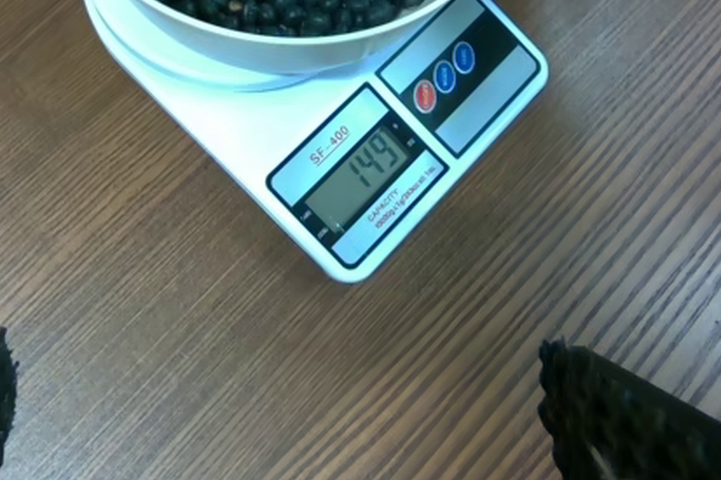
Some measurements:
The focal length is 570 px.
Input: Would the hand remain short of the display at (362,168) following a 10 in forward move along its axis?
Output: no
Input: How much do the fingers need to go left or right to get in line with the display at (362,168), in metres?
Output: right 0.032 m
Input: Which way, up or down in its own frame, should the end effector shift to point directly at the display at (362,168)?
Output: down
